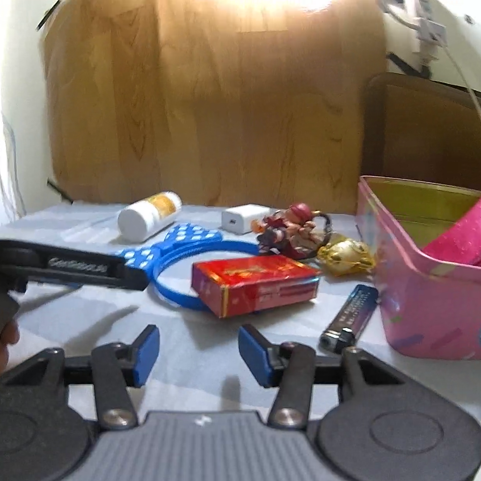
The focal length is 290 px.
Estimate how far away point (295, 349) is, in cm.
9.0
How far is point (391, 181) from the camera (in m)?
0.34
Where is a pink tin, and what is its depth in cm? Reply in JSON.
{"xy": [428, 308], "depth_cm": 12.7}
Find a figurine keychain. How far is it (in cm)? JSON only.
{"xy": [296, 230], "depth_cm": 25.9}
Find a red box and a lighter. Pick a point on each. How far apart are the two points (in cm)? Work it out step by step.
Red box: at (254, 285), depth ~ 17.0 cm
Lighter: at (350, 315), depth ~ 17.8 cm
Difference across the image ~ 7.6 cm
Depth difference = 17.8 - 17.0 = 0.8 cm
Straight-line distance = sqrt(difference across the image**2 + depth difference**2) = sqrt(7.6**2 + 0.8**2) = 7.6 cm
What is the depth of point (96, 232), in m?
0.43
